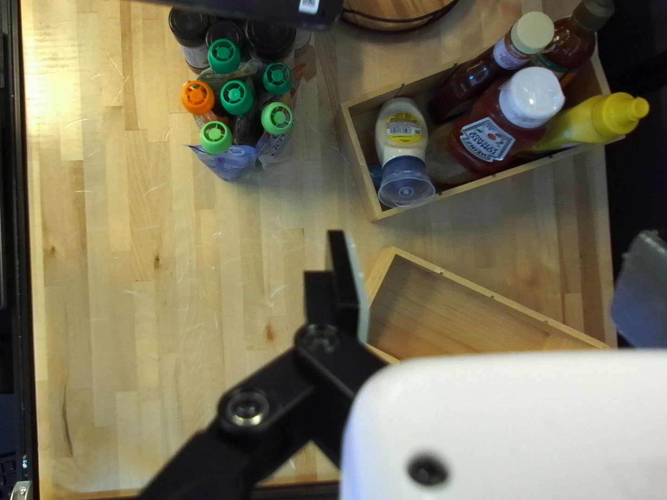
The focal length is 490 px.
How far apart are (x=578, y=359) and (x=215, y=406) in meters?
0.60

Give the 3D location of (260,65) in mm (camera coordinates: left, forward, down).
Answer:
(79, 517, -199)

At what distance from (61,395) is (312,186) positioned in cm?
42.0

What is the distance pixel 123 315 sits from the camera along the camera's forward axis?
2.000 ft

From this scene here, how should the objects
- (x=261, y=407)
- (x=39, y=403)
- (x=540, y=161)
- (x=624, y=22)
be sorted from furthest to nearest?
(x=624, y=22)
(x=39, y=403)
(x=540, y=161)
(x=261, y=407)

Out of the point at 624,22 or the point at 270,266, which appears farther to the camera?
the point at 624,22

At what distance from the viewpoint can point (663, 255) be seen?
13.9cm

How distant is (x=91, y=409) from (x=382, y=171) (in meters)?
0.47

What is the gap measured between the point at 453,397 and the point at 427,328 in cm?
58.5

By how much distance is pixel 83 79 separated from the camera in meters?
0.60

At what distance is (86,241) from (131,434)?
0.838 feet

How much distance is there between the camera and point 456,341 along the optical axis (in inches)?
25.56

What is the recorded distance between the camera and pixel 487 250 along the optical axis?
666mm

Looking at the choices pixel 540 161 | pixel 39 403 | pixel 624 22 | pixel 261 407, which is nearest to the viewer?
pixel 261 407

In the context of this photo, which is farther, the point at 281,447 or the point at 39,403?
the point at 39,403

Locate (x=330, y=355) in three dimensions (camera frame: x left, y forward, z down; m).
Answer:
(0.001, 0.101, 0.022)

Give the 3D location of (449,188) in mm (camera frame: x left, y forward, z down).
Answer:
(-146, 630, -79)

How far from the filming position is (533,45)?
0.45 meters

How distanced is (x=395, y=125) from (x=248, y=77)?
0.611 feet

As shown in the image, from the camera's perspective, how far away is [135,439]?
2.002ft

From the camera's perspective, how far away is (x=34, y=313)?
596mm

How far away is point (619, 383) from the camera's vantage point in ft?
0.26

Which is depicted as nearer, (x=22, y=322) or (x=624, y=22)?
(x=22, y=322)
